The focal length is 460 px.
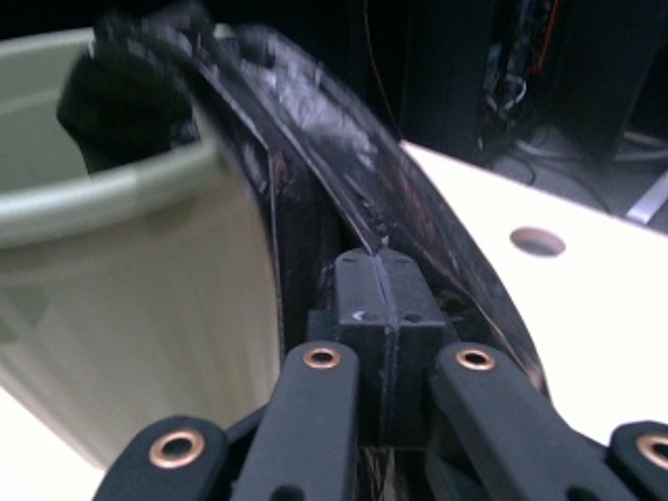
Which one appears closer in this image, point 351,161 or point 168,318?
point 351,161

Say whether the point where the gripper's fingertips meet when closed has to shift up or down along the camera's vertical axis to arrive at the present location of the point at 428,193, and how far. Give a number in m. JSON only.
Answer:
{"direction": "up", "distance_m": 0.023}

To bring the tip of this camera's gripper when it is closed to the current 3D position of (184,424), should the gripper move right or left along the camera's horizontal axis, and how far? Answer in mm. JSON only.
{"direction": "left", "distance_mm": 27}

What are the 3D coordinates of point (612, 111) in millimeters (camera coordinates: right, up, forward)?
(931, 465, 1524)

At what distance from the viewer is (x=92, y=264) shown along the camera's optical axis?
14.6 centimetres

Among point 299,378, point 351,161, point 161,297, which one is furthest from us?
point 161,297

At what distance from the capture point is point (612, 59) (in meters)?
1.51

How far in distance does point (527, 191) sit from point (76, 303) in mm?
459

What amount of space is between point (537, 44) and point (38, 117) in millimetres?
1976

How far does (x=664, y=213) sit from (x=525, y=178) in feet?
1.57

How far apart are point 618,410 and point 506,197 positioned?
0.25 metres

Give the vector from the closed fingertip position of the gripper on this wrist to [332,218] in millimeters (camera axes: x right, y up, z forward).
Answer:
(-7, 16, 16)

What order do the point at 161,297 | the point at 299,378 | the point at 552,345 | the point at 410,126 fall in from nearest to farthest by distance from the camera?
the point at 299,378 → the point at 161,297 → the point at 552,345 → the point at 410,126

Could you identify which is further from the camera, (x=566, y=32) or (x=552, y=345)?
(x=566, y=32)

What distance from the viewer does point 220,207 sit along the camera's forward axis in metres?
0.16

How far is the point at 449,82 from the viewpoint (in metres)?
1.58

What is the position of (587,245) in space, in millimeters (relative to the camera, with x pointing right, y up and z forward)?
(232, 5, 418)

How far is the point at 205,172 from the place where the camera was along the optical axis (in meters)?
0.14

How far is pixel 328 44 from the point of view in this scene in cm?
159.4

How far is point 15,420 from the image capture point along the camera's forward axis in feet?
0.95

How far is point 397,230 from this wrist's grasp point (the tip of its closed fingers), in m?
0.02

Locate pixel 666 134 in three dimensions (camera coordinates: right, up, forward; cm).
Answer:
(142.7, 49.8, 195.8)

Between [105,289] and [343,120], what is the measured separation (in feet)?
0.32

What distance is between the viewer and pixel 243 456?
0.210 ft

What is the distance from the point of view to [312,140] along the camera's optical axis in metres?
0.13

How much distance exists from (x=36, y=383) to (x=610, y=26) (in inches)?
73.52
